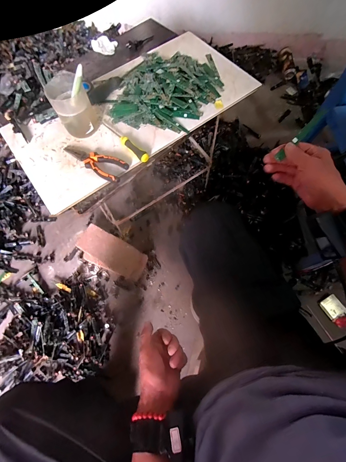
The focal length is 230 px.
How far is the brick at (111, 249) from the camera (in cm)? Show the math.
Opposite edges: (78, 236), (143, 271)
Actual size parallel to the image plane ≈ 27.1 cm
Size in the image = sqrt((143 - 78)^2 + (271 - 236)^2) = 74 px
Depth = focal length * actual size / size in the image = 230 * 27.1 / 74 = 84.2 cm
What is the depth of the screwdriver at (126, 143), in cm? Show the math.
Opposite edges: (103, 120), (147, 161)
Actual size parallel to the image plane ≈ 13.6 cm
Size in the image = sqrt((147 - 103)^2 + (161 - 120)^2) = 60 px
Depth = focal length * actual size / size in the image = 230 * 13.6 / 60 = 52.1 cm
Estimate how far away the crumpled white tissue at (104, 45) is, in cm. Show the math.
Opposite edges: (90, 44), (118, 44)
Actual size parallel to the image plane ≈ 7.8 cm
Size in the image = 118 - 90 = 28 px
Depth = focal length * actual size / size in the image = 230 * 7.8 / 28 = 64.1 cm
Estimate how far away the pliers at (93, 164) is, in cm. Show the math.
Opposite edges: (64, 150), (118, 177)
Actual size parallel to the image plane ≈ 13.0 cm
Size in the image = sqrt((118 - 64)^2 + (177 - 150)^2) = 60 px
Depth = focal length * actual size / size in the image = 230 * 13.0 / 60 = 49.8 cm
